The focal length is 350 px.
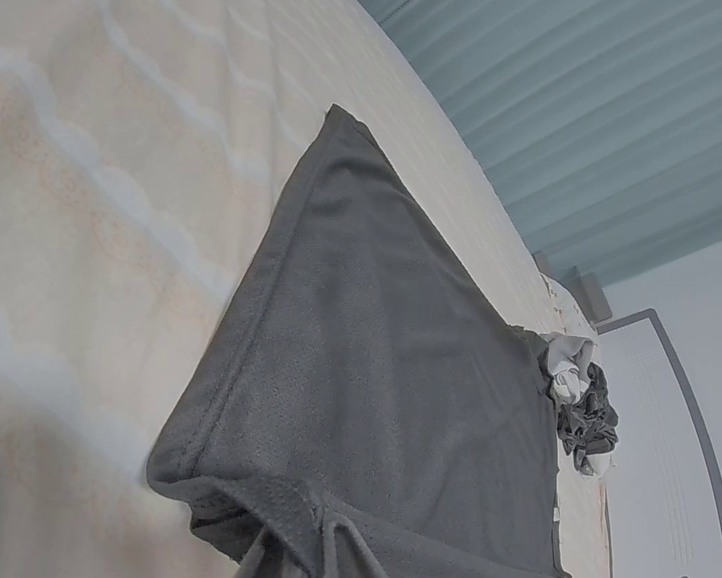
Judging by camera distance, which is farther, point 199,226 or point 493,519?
point 493,519

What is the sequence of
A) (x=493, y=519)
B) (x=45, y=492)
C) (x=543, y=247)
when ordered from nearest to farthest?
(x=45, y=492) → (x=493, y=519) → (x=543, y=247)

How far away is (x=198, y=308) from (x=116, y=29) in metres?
0.173

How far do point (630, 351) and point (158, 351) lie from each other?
193.1cm

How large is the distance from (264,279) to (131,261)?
63 mm

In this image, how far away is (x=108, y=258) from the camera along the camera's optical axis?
107mm

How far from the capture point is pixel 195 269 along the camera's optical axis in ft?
0.448

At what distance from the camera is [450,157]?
31.02 inches

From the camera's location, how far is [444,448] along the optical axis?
236 millimetres

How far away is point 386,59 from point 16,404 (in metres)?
0.929

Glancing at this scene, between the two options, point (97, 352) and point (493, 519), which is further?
point (493, 519)

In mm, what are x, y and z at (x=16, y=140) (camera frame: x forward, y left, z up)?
(88, 121, 60)

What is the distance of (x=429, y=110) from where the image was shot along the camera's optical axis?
2.917ft

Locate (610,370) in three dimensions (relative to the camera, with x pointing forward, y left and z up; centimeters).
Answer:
(146.1, -116.8, -33.8)

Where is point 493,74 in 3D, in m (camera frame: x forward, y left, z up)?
(1.362, -0.570, 0.898)

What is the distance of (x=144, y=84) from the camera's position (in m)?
0.152

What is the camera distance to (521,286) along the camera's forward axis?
87.5 centimetres

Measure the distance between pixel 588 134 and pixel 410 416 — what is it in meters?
1.736

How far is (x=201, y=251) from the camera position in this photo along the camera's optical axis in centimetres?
14.3

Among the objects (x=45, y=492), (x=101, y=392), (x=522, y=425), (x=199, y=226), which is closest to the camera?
(x=45, y=492)

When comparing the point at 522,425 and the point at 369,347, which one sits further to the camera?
the point at 522,425

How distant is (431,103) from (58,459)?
3.760 feet

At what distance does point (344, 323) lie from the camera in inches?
7.72
